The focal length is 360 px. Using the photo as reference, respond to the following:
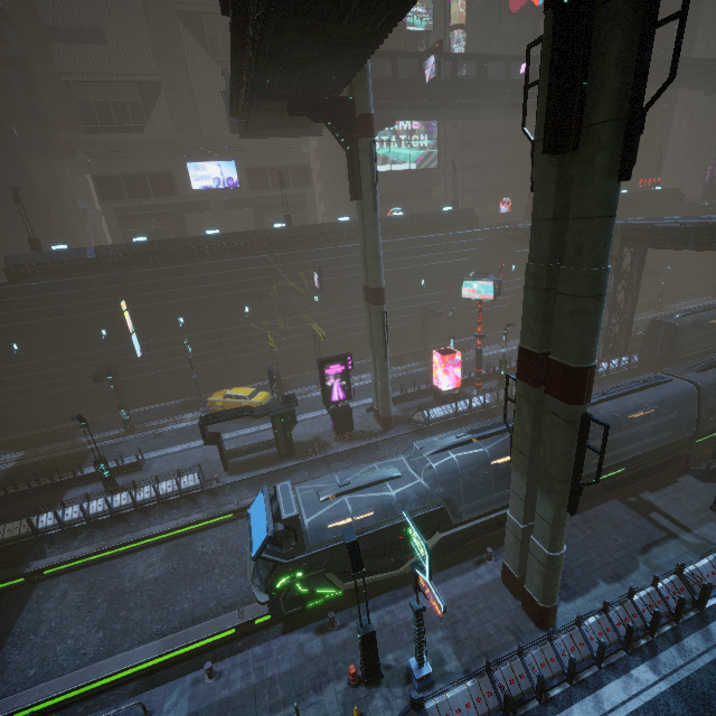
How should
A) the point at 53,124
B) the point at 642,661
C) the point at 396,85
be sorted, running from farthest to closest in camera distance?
the point at 53,124 → the point at 396,85 → the point at 642,661

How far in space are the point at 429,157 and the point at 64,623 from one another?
5131cm

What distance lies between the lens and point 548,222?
9047mm

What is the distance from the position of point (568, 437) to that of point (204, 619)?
53.4 ft

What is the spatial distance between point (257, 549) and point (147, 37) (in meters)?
49.1

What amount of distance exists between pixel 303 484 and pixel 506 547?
39.0 ft

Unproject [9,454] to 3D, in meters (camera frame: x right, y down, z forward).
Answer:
(-26.51, 7.36, 27.23)

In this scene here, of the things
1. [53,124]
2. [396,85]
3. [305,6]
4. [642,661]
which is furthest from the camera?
[53,124]

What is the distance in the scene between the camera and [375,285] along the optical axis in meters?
21.6

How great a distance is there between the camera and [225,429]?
91.2 ft

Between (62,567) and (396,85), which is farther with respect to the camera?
(396,85)

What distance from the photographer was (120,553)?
18797 mm

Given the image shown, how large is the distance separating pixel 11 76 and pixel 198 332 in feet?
108

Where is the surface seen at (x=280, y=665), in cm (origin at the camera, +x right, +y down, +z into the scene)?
(-272, 1074, 1252)

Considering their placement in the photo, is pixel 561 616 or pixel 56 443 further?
pixel 56 443

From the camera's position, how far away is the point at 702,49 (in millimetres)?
73188

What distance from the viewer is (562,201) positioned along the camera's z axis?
8.88 m

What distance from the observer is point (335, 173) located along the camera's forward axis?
47.9 metres

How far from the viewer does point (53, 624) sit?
51.6 ft

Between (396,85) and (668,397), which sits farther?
(396,85)

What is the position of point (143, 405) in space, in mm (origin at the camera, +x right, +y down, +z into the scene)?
(-19805, 4395, 33094)

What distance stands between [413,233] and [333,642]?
33588 mm

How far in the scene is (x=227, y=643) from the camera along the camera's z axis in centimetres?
1431
